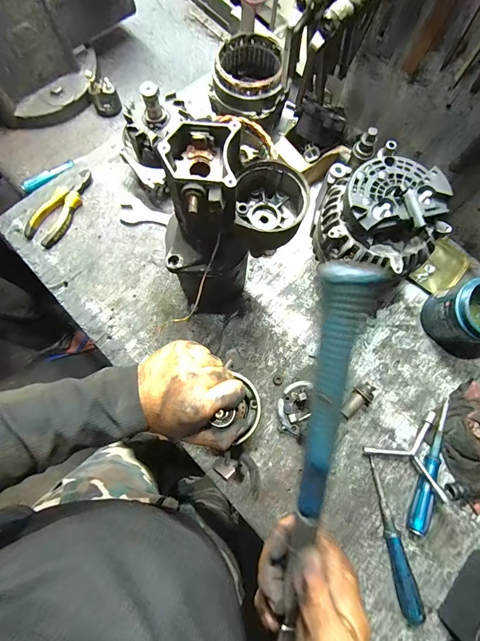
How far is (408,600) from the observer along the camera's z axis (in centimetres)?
41.8

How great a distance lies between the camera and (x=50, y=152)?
0.638 meters

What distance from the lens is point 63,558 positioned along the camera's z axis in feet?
0.835

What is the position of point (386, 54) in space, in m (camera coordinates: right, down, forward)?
(0.206, -0.374, 0.447)

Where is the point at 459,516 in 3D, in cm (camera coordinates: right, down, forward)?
(32.0, 28.6, 46.2)

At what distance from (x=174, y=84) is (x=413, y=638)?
1049mm

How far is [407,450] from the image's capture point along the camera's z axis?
47.7 centimetres

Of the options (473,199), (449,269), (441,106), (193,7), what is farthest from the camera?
(193,7)

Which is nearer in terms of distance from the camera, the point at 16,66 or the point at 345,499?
the point at 345,499

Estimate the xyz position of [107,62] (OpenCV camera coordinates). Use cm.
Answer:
(-28.4, -55.3, 68.0)

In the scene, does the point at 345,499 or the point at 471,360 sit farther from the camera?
the point at 471,360

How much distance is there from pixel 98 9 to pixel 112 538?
2.932 feet

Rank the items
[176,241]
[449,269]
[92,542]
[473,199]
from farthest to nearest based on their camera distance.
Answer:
[449,269], [473,199], [176,241], [92,542]

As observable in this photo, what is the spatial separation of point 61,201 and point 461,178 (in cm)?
65.5

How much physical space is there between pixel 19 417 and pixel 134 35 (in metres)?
0.861

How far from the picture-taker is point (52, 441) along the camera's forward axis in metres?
0.286

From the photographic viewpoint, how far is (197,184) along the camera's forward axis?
0.909ft

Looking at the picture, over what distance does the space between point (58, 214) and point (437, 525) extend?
0.775m

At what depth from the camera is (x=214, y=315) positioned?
0.527 meters

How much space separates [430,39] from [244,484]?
0.624 metres

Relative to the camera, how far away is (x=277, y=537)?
0.260 metres

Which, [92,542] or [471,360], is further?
[471,360]

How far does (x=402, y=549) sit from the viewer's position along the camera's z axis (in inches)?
17.21
